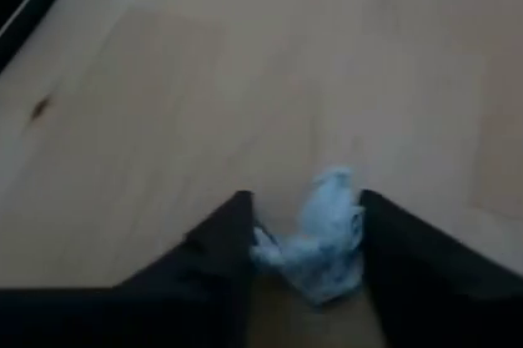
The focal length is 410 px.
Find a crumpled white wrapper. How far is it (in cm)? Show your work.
Pixel: (313, 242)
Endpoints: (283, 276), (363, 211)
Size in the image = sqrt((363 - 283)**2 + (276 - 211)**2) = 103 px
Actual size ~ 2.5 cm
Distance = focal length * actual size / size in the image = 410 * 2.5 / 103 = 10.0 cm
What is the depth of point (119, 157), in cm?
12.3
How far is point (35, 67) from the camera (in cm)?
14.2
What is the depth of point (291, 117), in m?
0.12
